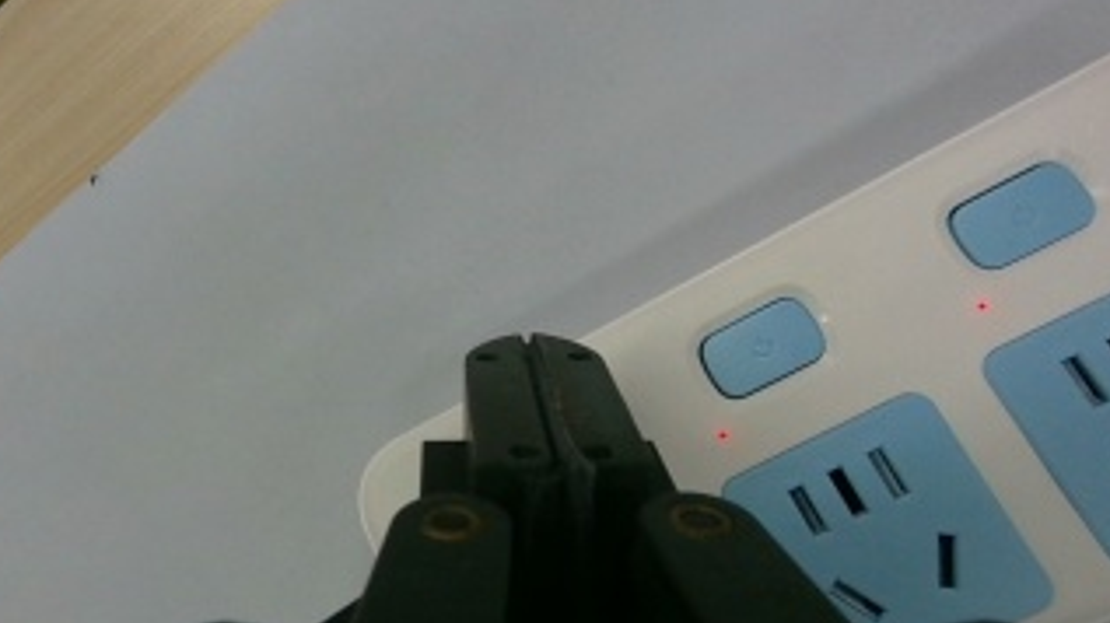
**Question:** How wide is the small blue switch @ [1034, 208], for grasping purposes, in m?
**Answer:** 0.011 meters

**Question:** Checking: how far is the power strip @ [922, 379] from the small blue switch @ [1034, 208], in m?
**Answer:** 0.031 meters

